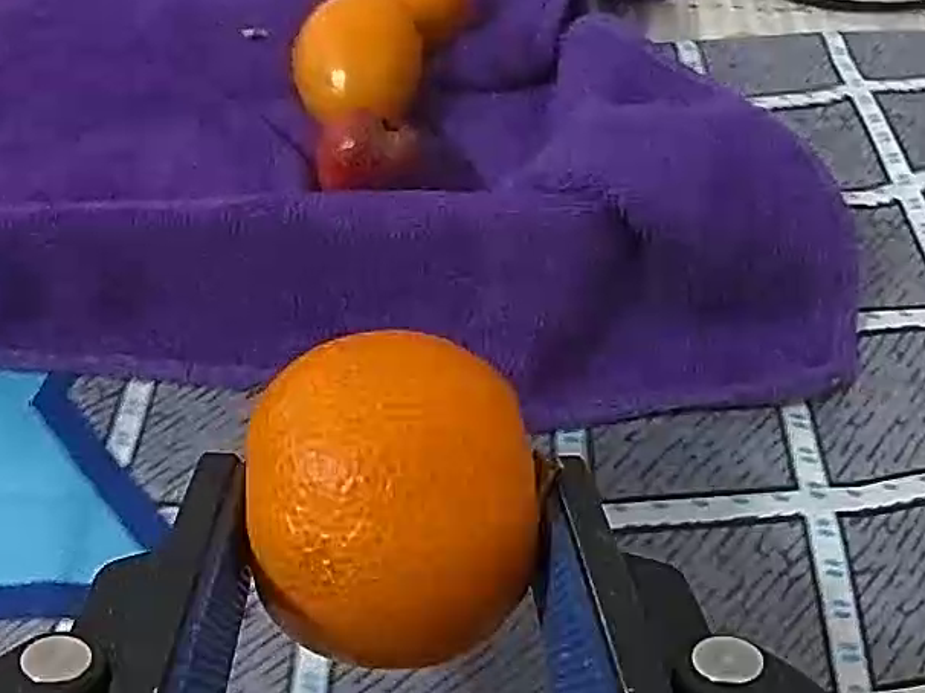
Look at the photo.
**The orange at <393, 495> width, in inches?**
About 1.3 in.

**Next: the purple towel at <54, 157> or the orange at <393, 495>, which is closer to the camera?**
The orange.

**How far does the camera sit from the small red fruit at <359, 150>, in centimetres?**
About 20.0 cm.

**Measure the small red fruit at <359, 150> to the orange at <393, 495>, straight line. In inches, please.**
About 4.3 in.

